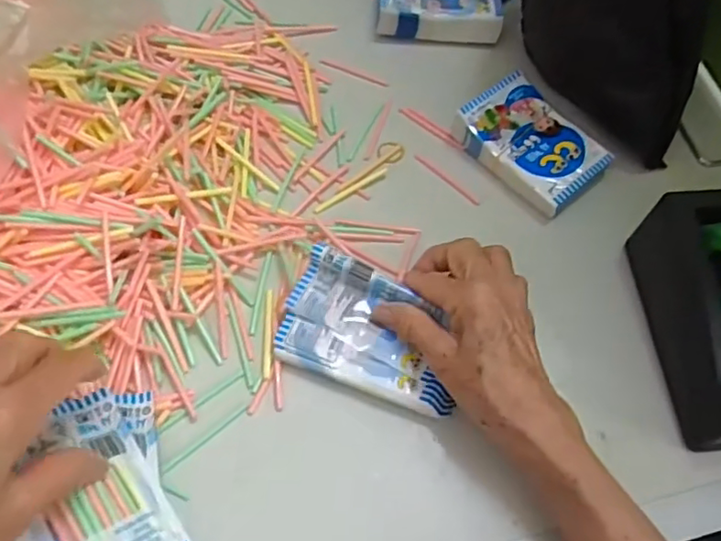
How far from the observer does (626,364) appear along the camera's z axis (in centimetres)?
40.9

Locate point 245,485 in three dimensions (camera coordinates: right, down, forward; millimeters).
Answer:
(-68, 127, 362)

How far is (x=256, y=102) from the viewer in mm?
484

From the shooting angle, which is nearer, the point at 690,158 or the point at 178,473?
the point at 178,473

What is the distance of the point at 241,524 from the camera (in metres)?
0.36

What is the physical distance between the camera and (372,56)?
52.4 centimetres

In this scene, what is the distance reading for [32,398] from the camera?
26.5 cm

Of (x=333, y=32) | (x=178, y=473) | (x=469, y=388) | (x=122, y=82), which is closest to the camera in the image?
(x=469, y=388)

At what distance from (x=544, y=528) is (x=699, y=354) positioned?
0.14 m

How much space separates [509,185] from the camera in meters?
0.44

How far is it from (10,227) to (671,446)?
434 millimetres

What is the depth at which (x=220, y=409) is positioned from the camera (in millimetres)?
375

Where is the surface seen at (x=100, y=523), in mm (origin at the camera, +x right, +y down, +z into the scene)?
(-129, 126, 308)

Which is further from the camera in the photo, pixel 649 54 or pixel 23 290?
pixel 649 54

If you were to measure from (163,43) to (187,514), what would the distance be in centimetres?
34.2

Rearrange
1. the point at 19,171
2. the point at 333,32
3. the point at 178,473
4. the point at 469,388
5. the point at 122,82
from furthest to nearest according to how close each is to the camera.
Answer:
1. the point at 333,32
2. the point at 122,82
3. the point at 19,171
4. the point at 178,473
5. the point at 469,388

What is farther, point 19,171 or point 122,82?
point 122,82

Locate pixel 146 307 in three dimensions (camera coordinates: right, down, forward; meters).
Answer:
(-0.134, 0.023, 0.387)

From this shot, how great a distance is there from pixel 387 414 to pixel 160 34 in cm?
33.9

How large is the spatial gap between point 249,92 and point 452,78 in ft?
0.56

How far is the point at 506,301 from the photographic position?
33.5 centimetres

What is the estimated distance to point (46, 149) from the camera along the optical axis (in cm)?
41.0

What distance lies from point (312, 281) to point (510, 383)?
0.482ft
